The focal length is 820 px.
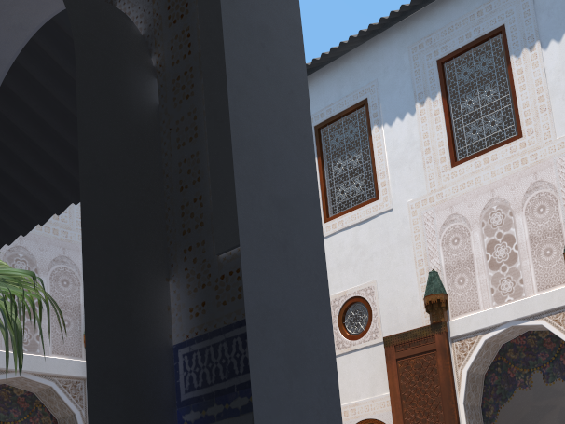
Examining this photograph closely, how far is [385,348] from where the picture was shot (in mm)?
6551

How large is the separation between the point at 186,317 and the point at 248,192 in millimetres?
309

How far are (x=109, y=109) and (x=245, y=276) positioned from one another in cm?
48

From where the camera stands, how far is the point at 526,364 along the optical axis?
604 centimetres

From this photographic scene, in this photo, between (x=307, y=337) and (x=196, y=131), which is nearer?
(x=307, y=337)

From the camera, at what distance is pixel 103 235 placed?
1203 millimetres

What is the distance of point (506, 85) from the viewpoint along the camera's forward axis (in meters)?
8.52

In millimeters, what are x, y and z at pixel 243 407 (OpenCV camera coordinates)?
(-54, 262, 1085)

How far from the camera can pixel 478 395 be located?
20.3ft

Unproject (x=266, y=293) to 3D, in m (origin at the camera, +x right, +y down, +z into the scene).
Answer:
(-0.02, 0.09, 0.94)

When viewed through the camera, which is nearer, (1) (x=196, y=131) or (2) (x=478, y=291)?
(1) (x=196, y=131)

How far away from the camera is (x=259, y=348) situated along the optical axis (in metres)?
0.90

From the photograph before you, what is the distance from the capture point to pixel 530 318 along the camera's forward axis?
19.1 ft

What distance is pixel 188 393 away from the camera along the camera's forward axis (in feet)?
3.84

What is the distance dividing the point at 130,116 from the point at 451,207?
216 inches

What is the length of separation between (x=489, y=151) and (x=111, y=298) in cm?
564

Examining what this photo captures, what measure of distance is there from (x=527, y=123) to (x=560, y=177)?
55 cm

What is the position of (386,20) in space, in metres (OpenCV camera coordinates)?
(0.92, -1.64, 7.52)

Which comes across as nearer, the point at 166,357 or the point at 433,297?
the point at 166,357

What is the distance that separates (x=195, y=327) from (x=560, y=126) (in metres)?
5.41

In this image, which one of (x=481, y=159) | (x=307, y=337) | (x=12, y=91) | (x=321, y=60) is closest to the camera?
(x=307, y=337)

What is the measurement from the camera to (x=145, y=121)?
1.35 meters

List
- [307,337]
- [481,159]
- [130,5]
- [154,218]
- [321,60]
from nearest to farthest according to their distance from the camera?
[307,337], [154,218], [130,5], [481,159], [321,60]
